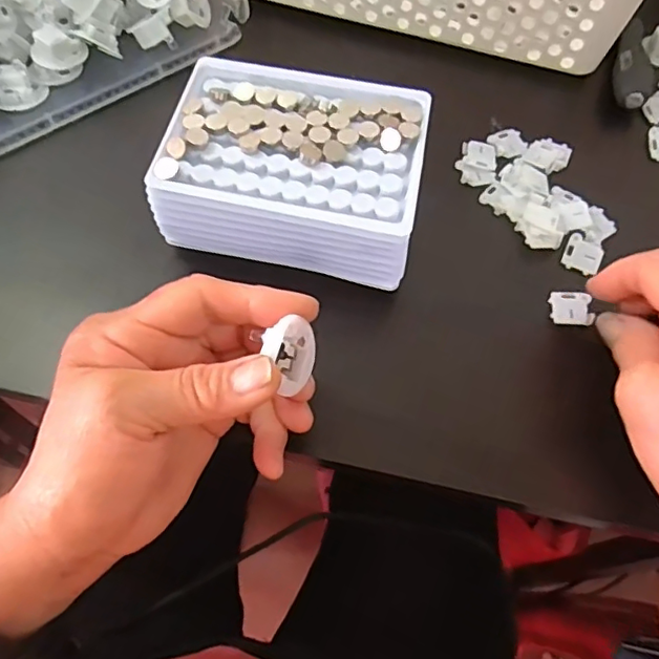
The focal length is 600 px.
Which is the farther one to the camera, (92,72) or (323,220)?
(92,72)

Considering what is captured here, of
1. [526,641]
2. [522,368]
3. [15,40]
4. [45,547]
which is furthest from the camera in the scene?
[526,641]

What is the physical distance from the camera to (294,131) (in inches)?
12.05

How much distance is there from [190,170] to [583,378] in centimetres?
22.9

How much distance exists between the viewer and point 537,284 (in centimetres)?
33.5

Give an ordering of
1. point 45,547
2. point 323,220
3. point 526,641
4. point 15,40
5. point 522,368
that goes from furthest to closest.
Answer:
1. point 526,641
2. point 15,40
3. point 522,368
4. point 323,220
5. point 45,547

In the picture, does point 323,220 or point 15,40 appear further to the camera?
point 15,40

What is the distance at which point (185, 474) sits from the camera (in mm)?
261

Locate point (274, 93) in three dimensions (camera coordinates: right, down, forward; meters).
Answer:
(-0.030, -0.126, 0.319)

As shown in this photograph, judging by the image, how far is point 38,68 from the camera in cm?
37.7

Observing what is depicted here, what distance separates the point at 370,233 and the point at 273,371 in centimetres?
10.2

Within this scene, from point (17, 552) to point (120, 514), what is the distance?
3.9 centimetres

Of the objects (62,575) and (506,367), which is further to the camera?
(506,367)

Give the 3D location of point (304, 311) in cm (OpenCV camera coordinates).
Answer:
(-1.0, -0.8, 24.9)

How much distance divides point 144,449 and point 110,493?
0.068ft

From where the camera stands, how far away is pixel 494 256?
0.348m

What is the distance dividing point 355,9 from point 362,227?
0.691 feet

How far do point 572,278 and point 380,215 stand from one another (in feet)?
0.404

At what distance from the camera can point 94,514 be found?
0.730 feet

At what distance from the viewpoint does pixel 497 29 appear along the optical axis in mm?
393

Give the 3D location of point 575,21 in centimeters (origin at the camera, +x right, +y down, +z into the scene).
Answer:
(15.4, -19.2, 37.1)

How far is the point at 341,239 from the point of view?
0.975ft

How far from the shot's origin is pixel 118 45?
0.386m
